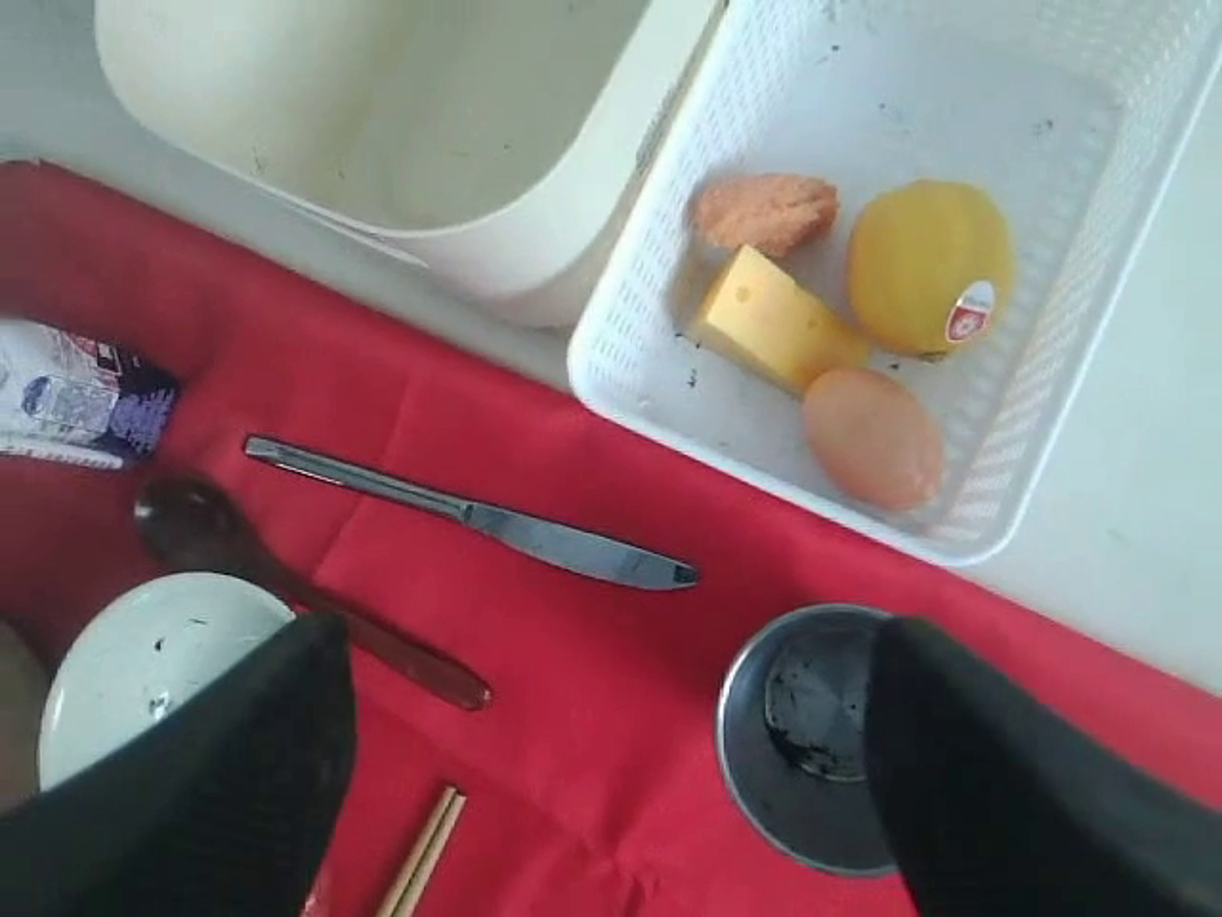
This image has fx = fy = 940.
Width-wise, the yellow cheese wedge comes in at 0.035 metres.
Width-wise, the egg comes in at 0.059 metres.
The camera is separated from the egg by 0.337 metres.
